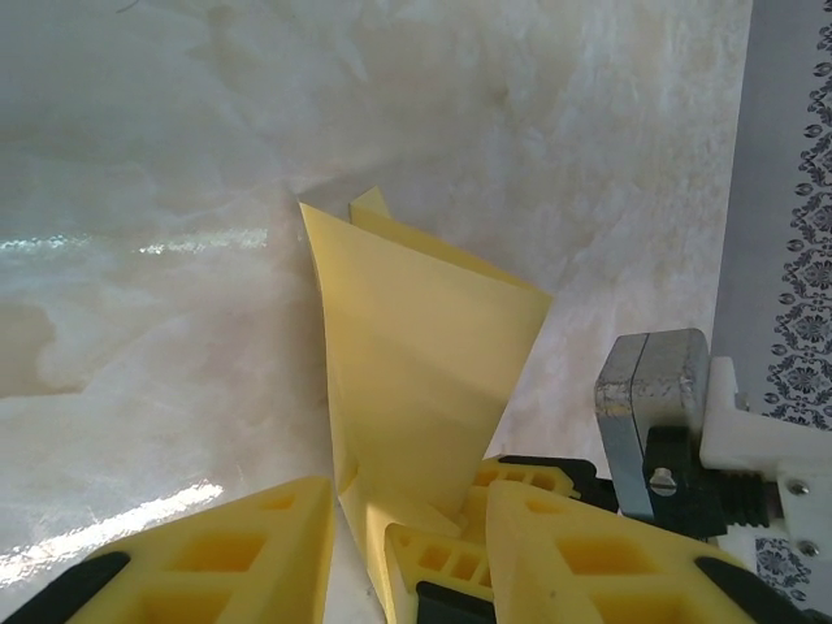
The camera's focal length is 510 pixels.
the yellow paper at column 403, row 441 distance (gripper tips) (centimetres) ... 8
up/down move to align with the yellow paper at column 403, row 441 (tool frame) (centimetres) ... down by 4
